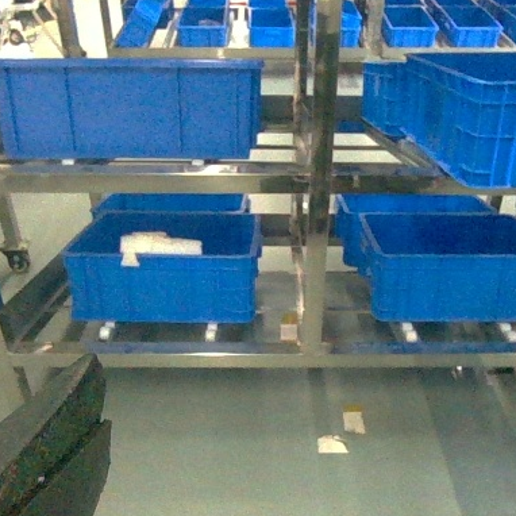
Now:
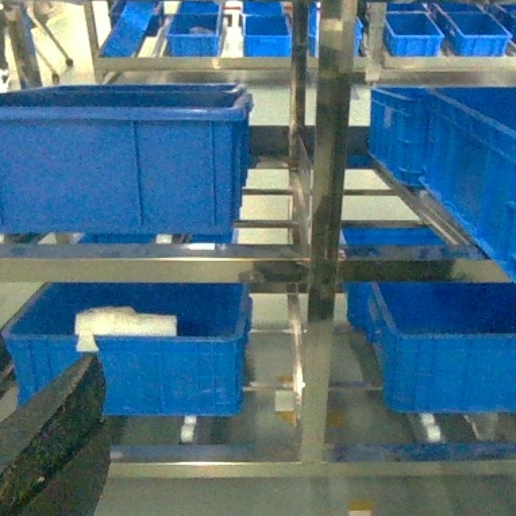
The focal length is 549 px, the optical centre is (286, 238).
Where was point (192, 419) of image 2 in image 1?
[214, 326]
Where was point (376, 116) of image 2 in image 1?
[367, 85]
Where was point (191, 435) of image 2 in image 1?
[213, 336]
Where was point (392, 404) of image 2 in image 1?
[377, 314]
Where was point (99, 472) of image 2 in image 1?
on the gripper
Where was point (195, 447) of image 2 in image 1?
[217, 344]
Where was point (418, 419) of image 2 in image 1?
[398, 326]
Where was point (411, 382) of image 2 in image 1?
[393, 295]
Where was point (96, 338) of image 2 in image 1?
[137, 255]
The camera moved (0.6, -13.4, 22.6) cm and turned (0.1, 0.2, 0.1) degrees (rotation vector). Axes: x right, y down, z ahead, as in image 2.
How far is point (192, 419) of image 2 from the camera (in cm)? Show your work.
In image 1: (214, 326)
Lens distortion: small
Without the rotation = (214, 326) rotated by (-0.1, -0.2, -0.1) degrees = (212, 327)
Shift in y = 327 - 419 = -92 px
Pixels from centre = 327 - 238 = 89 px
Depth = (focal length × move down - pixels from centre × move ahead) / shift = (549 × (-13.4) - 89 × 22.6) / (-92) = (-7356.6 - 2011.4) / (-92) = -9368 / (-92) = 101.8 cm
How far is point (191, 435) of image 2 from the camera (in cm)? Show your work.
In image 1: (213, 336)
Lens distortion: small
Without the rotation = (213, 336) rotated by (-0.1, -0.2, -0.1) degrees = (211, 337)
Shift in y = 337 - 435 = -98 px
Pixels from centre = 337 - 238 = 99 px
Depth = (focal length × move down - pixels from centre × move ahead) / shift = (549 × (-13.4) - 99 × 22.6) / (-98) = (-7356.6 - 2237.4) / (-98) = -9594 / (-98) = 97.9 cm
